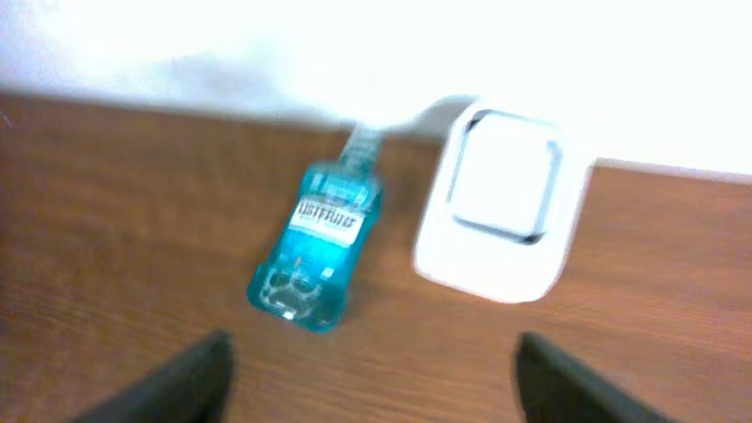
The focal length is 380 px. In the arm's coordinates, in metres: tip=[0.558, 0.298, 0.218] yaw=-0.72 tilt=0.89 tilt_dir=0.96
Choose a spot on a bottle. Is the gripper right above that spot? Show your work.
Bottle: at (299, 283)
Going straight down, the gripper lands at: (411, 381)
Error right in the picture ~ -0.082 m
Error up in the picture ~ 0.068 m
Picture right, in the arm's axes = (cos(yaw), sin(yaw)) = (cos(-0.72), sin(-0.72)) = (0.752, -0.659)
Picture up, in the arm's axes = (-sin(yaw), cos(yaw)) = (0.659, 0.752)
Move = error right * picture right + error up * picture up = -0.082 * (0.752, -0.659) + 0.068 * (0.659, 0.752) = (-0.017, 0.105) m
Target = tip + move = (0.558, 0.298) + (-0.017, 0.105) = (0.541, 0.403) m
Distance to move = sqrt((-0.017)**2 + 0.105**2) = 0.106 m
Lined up (within 0.02 m)? 0.106 >= 0.02, so no
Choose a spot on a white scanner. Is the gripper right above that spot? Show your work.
White scanner: at (512, 172)
Going straight down, the gripper lands at: (411, 381)
Error right in the picture ~ 0.080 m
Error up in the picture ~ 0.132 m
Picture right, in the arm's axes = (cos(yaw), sin(yaw)) = (cos(-0.72), sin(-0.72)) = (0.752, -0.659)
Picture up, in the arm's axes = (-sin(yaw), cos(yaw)) = (0.659, 0.752)
Move = error right * picture right + error up * picture up = 0.080 * (0.752, -0.659) + 0.132 * (0.659, 0.752) = (0.147, 0.047) m
Target = tip + move = (0.558, 0.298) + (0.147, 0.047) = (0.705, 0.345) m
Distance to move = sqrt(0.147**2 + 0.047**2) = 0.154 m
Lined up (within 0.02 m)? 0.154 >= 0.02, so no
